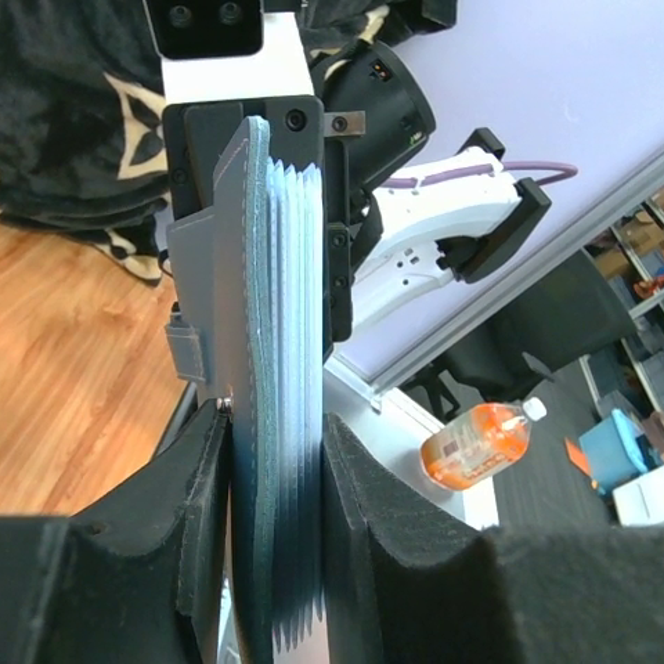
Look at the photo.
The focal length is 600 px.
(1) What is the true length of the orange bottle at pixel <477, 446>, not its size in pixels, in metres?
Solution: Approximately 0.206 metres.
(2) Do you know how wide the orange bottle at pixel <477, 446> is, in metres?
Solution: Approximately 0.103 metres.
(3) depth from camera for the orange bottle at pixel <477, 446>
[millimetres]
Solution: Approximately 900 millimetres.
